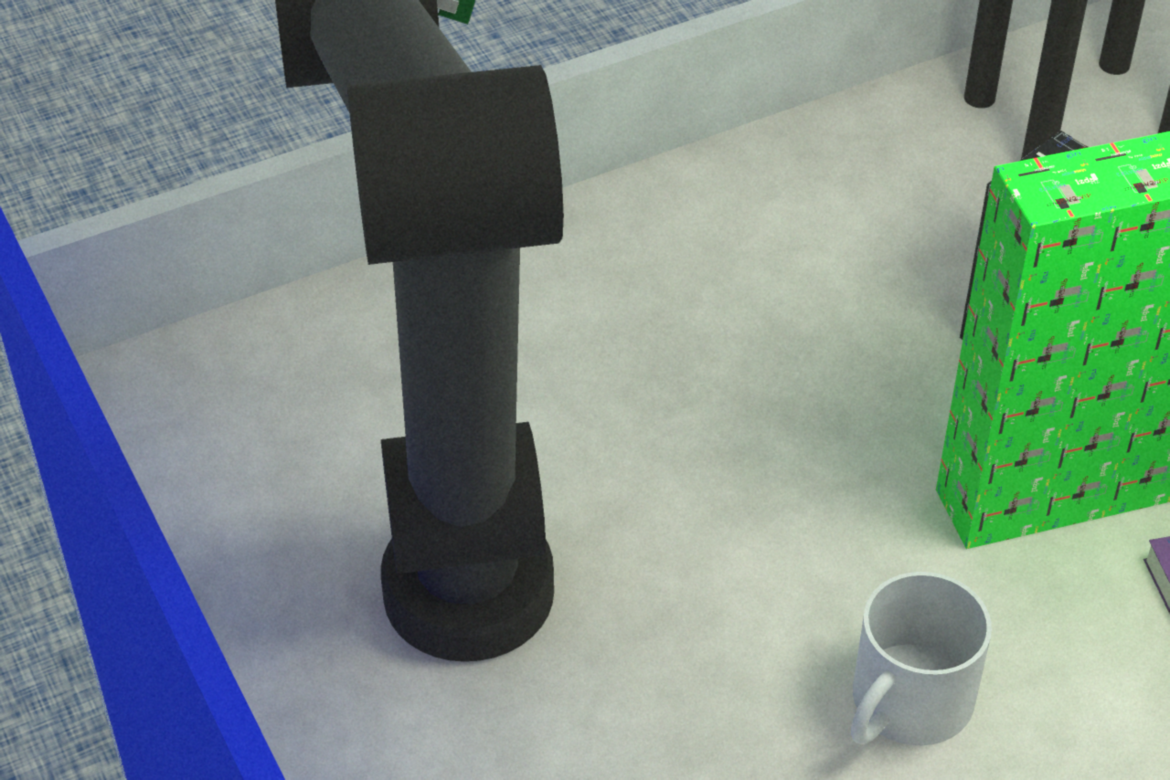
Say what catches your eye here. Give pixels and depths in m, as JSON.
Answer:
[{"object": "mug", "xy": [922, 639], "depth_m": 1.473}]

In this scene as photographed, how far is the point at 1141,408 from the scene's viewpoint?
1.475m

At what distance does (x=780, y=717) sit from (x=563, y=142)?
54.0 cm

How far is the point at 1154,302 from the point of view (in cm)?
139.6

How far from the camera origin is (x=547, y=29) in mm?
2963

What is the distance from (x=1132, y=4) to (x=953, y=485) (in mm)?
530

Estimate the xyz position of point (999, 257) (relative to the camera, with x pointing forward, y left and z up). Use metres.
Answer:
(1.369, -0.258, 0.083)

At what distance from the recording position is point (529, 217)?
1070 mm

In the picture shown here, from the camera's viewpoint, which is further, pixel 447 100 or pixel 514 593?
pixel 514 593

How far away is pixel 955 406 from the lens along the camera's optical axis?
1.500 meters

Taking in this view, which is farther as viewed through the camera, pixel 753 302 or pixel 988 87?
pixel 988 87

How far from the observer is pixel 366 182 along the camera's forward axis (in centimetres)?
105.0

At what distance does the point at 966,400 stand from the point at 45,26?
1.856m

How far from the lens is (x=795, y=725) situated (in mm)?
1439

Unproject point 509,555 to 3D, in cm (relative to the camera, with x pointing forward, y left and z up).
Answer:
(142.0, 4.9, -10.7)

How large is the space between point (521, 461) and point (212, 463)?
30.1cm

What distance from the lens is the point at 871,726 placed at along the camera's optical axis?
140.8cm

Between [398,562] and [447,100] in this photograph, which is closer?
[447,100]
